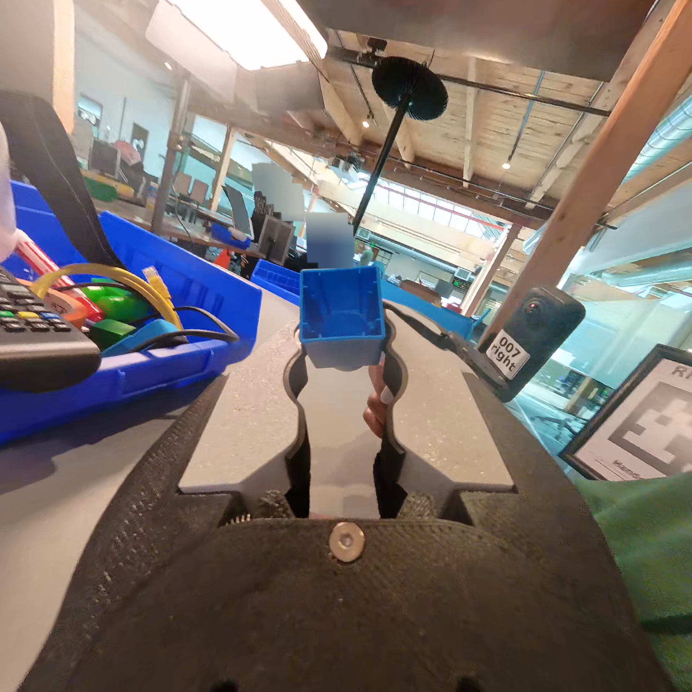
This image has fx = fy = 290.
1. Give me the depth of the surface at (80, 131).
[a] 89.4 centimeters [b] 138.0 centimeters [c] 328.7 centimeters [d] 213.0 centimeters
[c]
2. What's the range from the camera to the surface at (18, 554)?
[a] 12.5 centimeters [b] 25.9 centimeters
[a]
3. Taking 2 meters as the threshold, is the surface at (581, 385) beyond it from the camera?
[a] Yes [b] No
[a]
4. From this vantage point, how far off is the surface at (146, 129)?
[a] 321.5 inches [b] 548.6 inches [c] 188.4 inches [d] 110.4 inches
[c]
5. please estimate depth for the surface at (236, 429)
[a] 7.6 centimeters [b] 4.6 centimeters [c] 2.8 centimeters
[a]
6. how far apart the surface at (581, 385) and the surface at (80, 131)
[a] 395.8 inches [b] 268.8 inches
[b]
